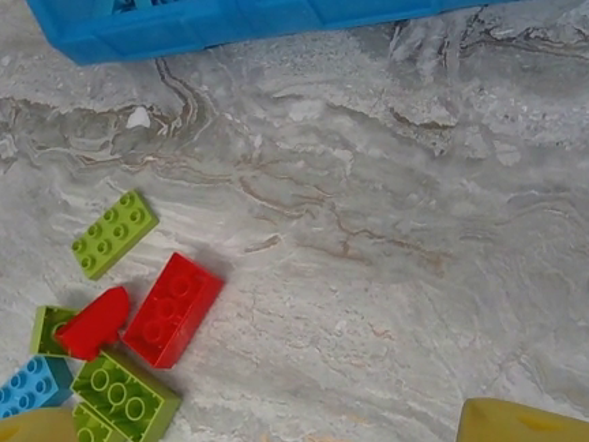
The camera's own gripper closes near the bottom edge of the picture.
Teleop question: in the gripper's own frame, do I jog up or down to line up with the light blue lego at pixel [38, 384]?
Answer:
Down
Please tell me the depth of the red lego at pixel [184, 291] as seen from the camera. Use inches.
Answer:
12.8 inches
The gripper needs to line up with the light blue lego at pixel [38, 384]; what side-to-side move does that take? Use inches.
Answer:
Left 5.7 inches
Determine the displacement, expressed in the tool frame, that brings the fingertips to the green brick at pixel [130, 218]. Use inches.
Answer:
Left 3.5 inches; down 3.1 inches; forward 10.3 inches
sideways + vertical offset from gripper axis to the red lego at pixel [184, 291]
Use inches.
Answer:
Left 1.8 inches; down 4.0 inches
